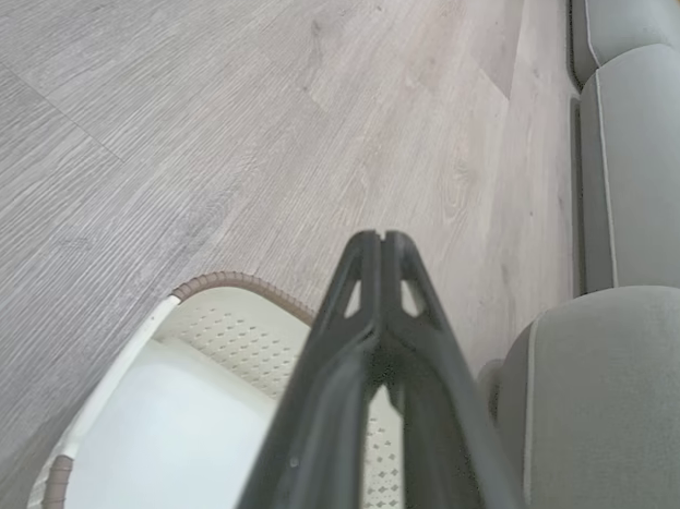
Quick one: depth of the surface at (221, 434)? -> 48.7 cm
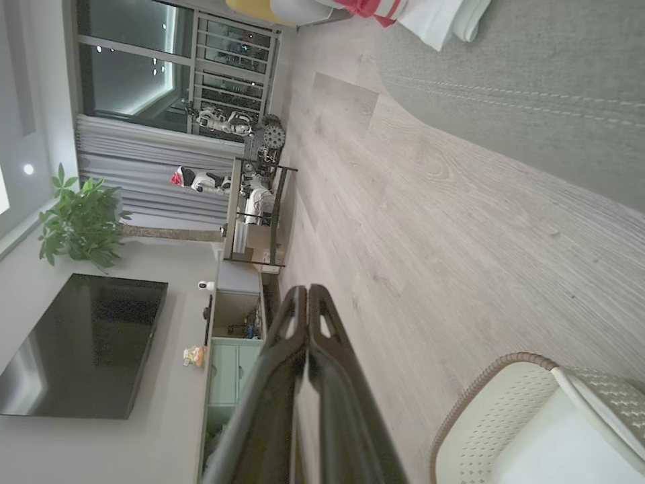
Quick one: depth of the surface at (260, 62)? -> 358.5 cm
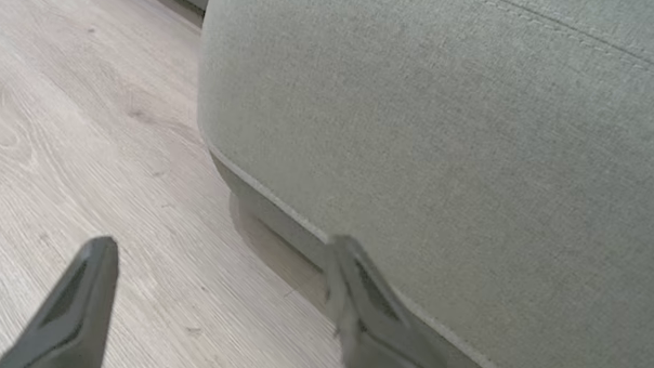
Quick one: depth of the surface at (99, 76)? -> 75.1 cm
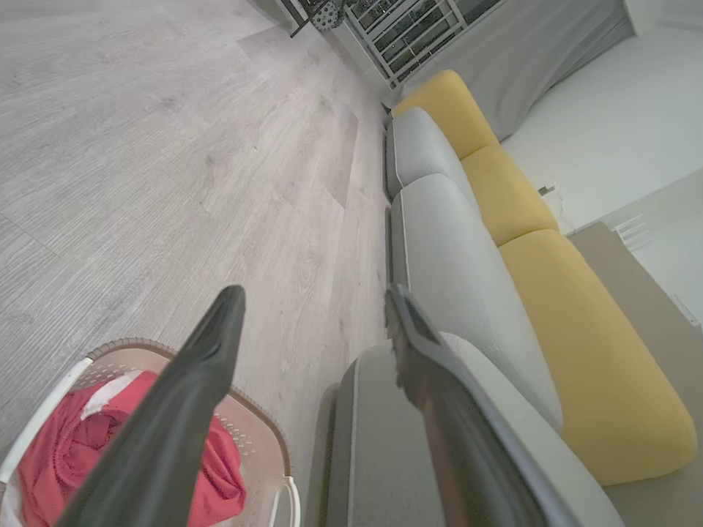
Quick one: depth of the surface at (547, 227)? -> 203.1 cm
